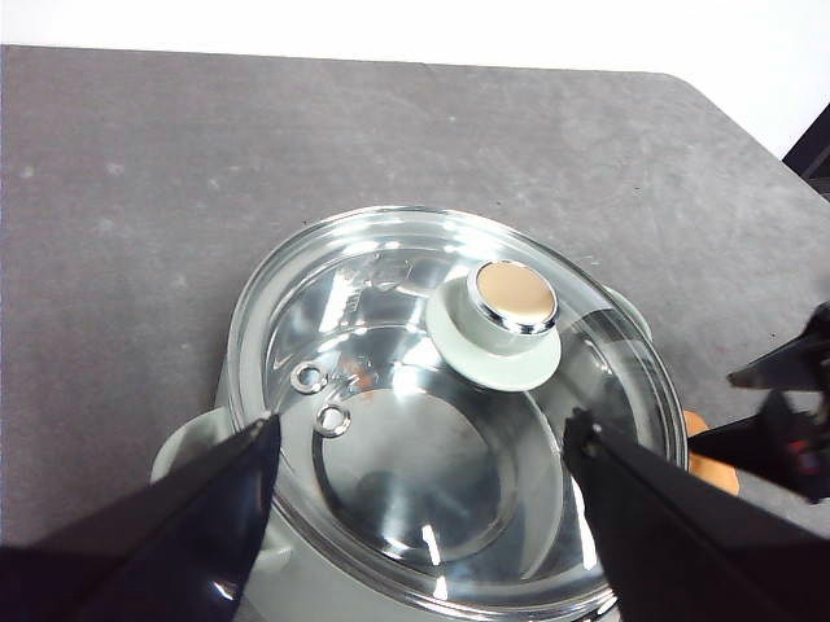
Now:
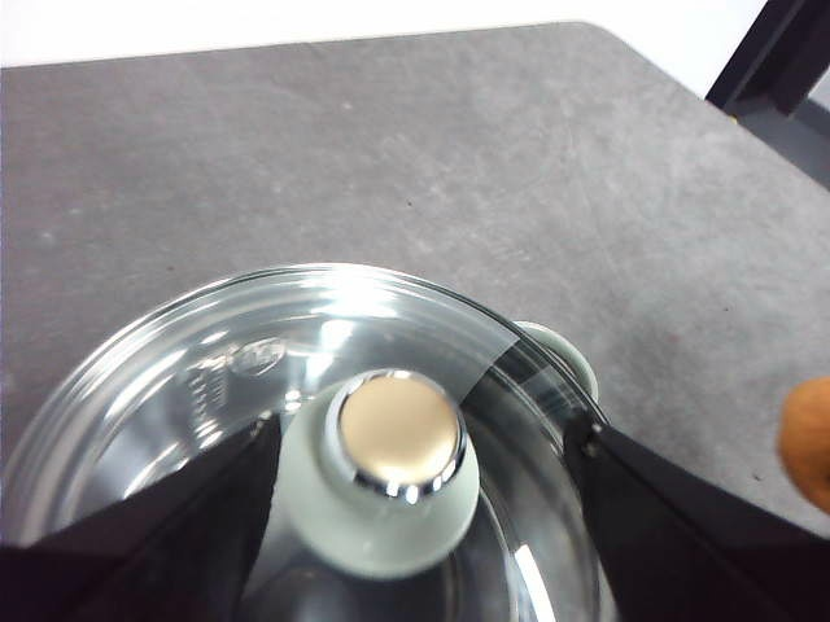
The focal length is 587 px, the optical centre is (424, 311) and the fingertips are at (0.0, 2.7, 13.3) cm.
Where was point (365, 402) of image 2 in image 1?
[494, 273]
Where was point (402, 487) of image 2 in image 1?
[512, 324]
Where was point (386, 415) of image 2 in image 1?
[507, 284]
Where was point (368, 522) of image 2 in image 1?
[482, 354]
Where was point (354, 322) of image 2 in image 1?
[468, 260]
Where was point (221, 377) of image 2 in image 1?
[359, 288]
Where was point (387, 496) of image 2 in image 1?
[502, 329]
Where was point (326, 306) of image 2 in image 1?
[449, 244]
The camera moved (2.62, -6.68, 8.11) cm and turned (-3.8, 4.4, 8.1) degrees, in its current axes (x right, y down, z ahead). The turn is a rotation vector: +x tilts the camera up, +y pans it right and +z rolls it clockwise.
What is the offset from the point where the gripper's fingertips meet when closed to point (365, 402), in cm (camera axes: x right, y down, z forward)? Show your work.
In image 1: (494, 273)
Lens distortion: small
Corrected for the turn = (494, 273) rotated by (3.8, -4.4, -8.1) degrees = (440, 228)
Parallax in y = 228 - 402 = -174 px
Pixels from centre = 228 - 311 = -83 px
Depth = (focal length * move down - pixels from centre * move ahead) / parallax = (587 * (-6.68) - (-83) * 8.11) / (-174) = (-3921.16 - (-673.13)) / (-174) = -3248.03 / (-174) = 18.7 cm
Right of the camera = (x - centre x) * depth / focal length = (365 - 424) * 18.7 / 587 = -1.9 cm
Down from the camera = (y - centre y) * depth / focal length = (402 - 311) * 18.7 / 587 = 2.9 cm
Offset = (right, down, depth) - fingertips = (-1.9, 2.9, 18.7) - (0.0, 2.7, 13.3) = (-1.9, 0.2, 5.4) cm
If I closed now, would that point be between the fingertips? no
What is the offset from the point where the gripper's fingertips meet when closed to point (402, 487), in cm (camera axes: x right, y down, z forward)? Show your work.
In image 1: (512, 324)
Lens distortion: small
Corrected for the turn = (512, 324) rotated by (3.8, -4.4, -8.1) degrees = (465, 276)
Parallax in y = 276 - 487 = -211 px
Pixels from centre = 276 - 311 = -35 px
Depth = (focal length * move down - pixels from centre * move ahead) / parallax = (587 * (-6.68) - (-35) * 8.11) / (-211) = (-3921.16 - (-283.85)) / (-211) = -3637.31 / (-211) = 17.2 cm
Right of the camera = (x - centre x) * depth / focal length = (402 - 424) * 17.2 / 587 = -0.6 cm
Down from the camera = (y - centre y) * depth / focal length = (487 - 311) * 17.2 / 587 = 5.2 cm
Offset = (right, down, depth) - fingertips = (-0.6, 5.2, 17.2) - (0.0, 2.7, 13.3) = (-0.6, 2.5, 3.9) cm
If I closed now, would that point be between the fingertips? no
